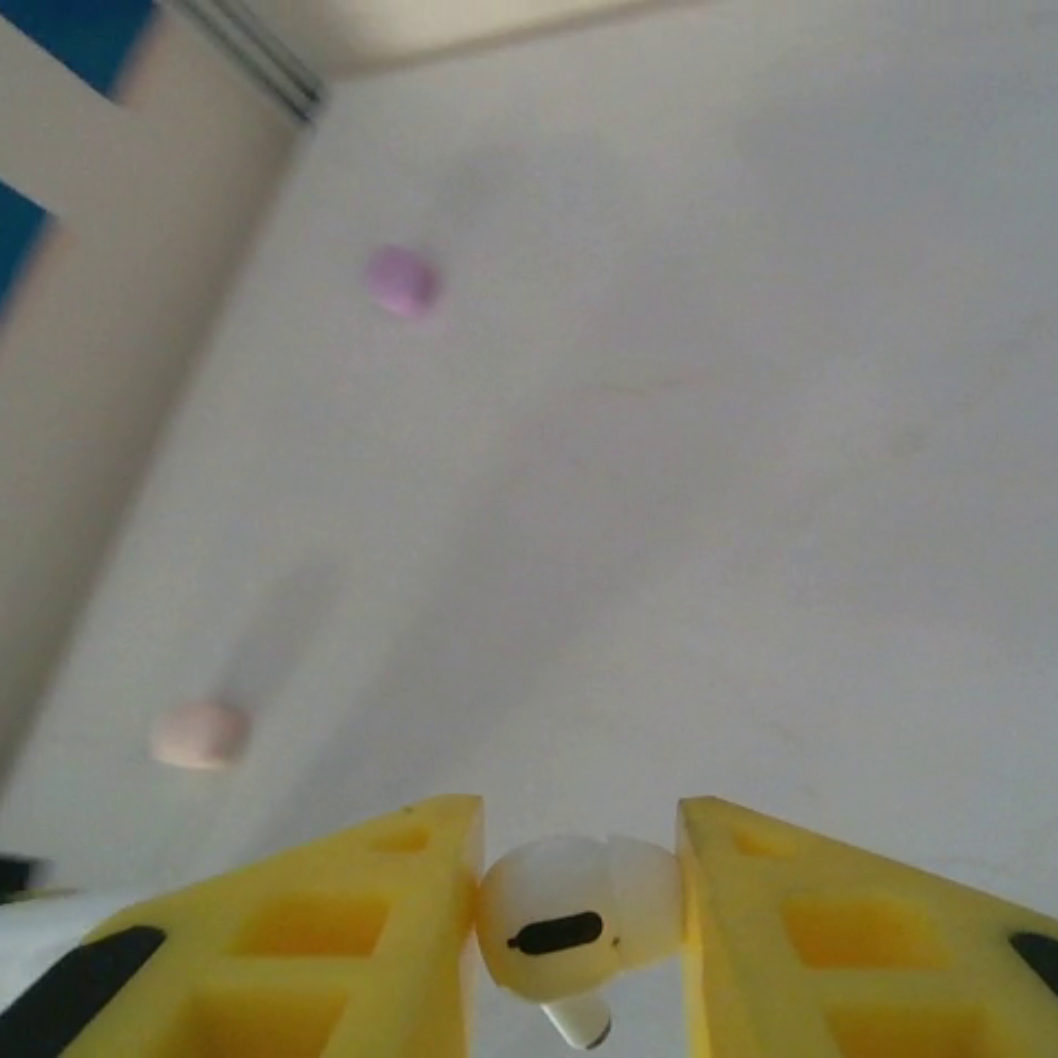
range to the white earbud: 0.085 metres
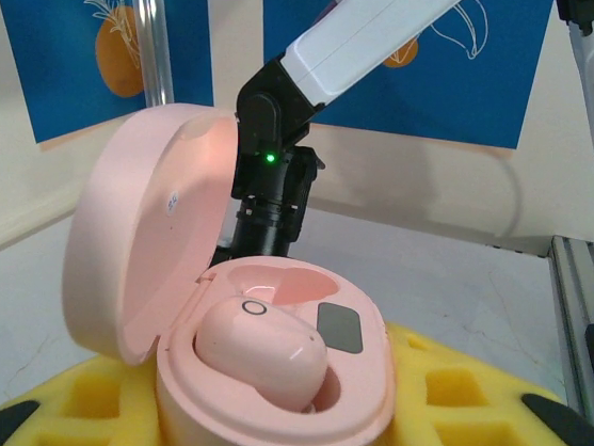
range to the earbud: 0.061 metres
